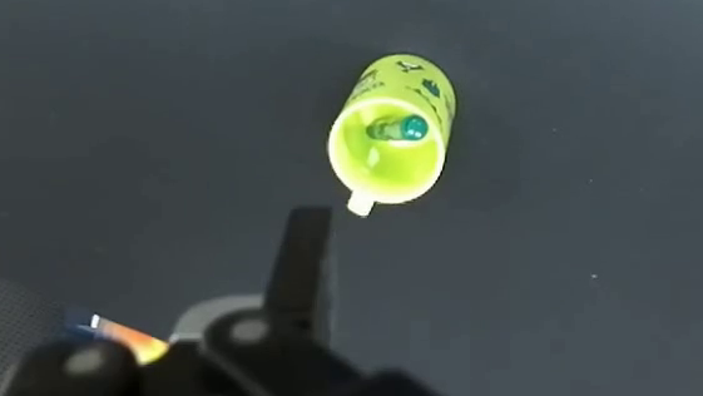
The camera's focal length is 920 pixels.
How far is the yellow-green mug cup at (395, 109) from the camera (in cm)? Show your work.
Actual size ≈ 12.4 cm
Edge pixels: (374, 204), (408, 54)
Size in pixels = sqrt((408 - 374)^2 + (204 - 54)^2) = 154 px
Distance from the camera = focal length * actual size / size in pixels = 920 * 12.4 / 154 = 74.1 cm
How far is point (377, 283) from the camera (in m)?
0.852
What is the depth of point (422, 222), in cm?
81.5
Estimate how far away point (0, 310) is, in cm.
136.8
